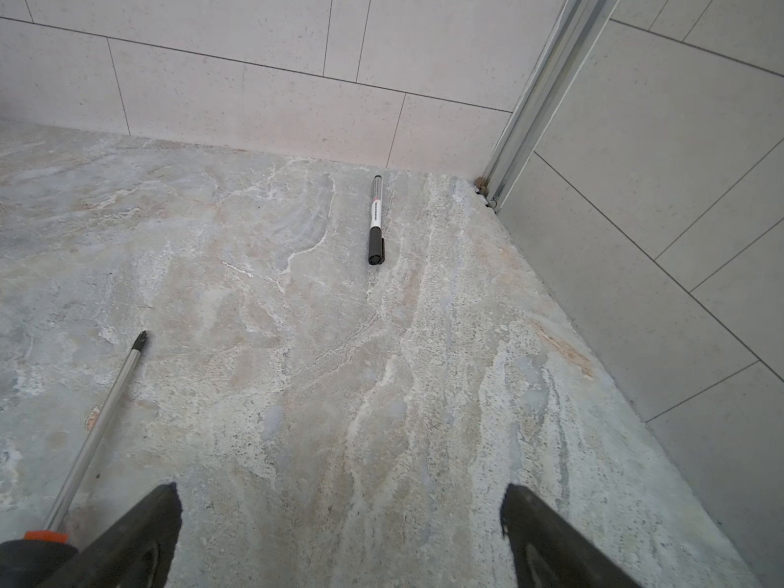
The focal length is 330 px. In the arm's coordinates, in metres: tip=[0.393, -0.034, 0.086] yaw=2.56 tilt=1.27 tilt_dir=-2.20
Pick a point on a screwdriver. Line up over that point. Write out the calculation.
Screwdriver: at (29, 558)
Spot straight below the gripper: (320, 551)
Gap right in the image: about -0.103 m
Gap up in the image: about -0.010 m
Image right, in the arm's axes = (cos(yaw), sin(yaw)) = (cos(2.56), sin(2.56)) = (-0.836, 0.549)
Image up, in the arm's axes = (-sin(yaw), cos(yaw)) = (-0.549, -0.836)
Move = gap right * image right + gap up * image up = -0.103 * (-0.836, 0.549) + (-0.010) * (-0.549, -0.836) = (0.092, -0.048) m
Target = tip + move = (0.393, -0.034) + (0.092, -0.048) = (0.485, -0.082) m
Length of the move = sqrt(0.092^2 + (-0.048)^2) = 0.104 m
Lined up already (within 0.02 m)? 0.104 >= 0.02, so no
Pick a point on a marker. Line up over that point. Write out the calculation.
Marker: at (376, 241)
Spot straight below the gripper: (320, 551)
Gap right in the image: about 0.035 m
Gap up in the image: about 0.211 m
Image right, in the arm's axes = (cos(yaw), sin(yaw)) = (cos(2.56), sin(2.56)) = (-0.836, 0.549)
Image up, in the arm's axes = (-sin(yaw), cos(yaw)) = (-0.549, -0.836)
Move = gap right * image right + gap up * image up = 0.035 * (-0.836, 0.549) + 0.211 * (-0.549, -0.836) = (-0.145, -0.157) m
Target = tip + move = (0.393, -0.034) + (-0.145, -0.157) = (0.248, -0.191) m
Length of the move = sqrt((-0.145)^2 + (-0.157)^2) = 0.214 m
Lined up already (within 0.02 m)? 0.214 >= 0.02, so no
